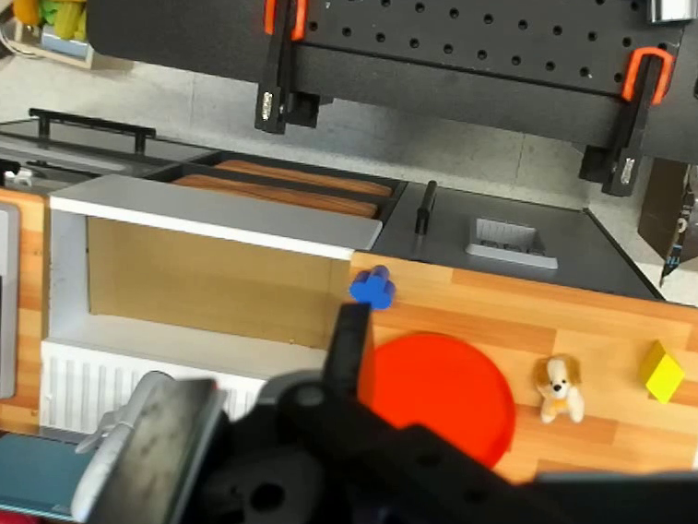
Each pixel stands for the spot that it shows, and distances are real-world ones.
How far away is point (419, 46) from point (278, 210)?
39.9 cm

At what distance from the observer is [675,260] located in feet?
2.844

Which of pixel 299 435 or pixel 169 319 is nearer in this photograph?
pixel 299 435

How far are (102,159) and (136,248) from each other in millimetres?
310

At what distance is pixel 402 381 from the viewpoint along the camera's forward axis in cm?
72.6

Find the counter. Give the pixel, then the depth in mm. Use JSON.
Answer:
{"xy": [490, 309], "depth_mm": 689}

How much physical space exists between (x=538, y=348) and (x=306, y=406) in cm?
61.5

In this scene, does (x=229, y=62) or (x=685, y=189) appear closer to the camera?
(x=229, y=62)

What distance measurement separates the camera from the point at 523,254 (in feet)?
2.623

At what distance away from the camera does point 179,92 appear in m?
1.369

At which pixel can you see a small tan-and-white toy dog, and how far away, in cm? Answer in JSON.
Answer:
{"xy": [560, 387], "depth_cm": 66.1}

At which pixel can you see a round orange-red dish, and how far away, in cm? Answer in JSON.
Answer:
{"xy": [444, 387], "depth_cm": 71.9}

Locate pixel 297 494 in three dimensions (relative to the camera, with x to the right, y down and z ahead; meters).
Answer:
(-0.008, 0.036, 0.107)

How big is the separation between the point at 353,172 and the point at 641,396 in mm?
738

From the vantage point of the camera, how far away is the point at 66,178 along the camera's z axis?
0.920 metres

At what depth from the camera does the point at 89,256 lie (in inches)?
34.41

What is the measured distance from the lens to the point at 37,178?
0.892 metres

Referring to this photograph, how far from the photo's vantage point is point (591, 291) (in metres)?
0.665

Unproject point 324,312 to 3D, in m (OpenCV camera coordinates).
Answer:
(-0.028, 0.061, 0.833)

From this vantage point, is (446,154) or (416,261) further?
(446,154)
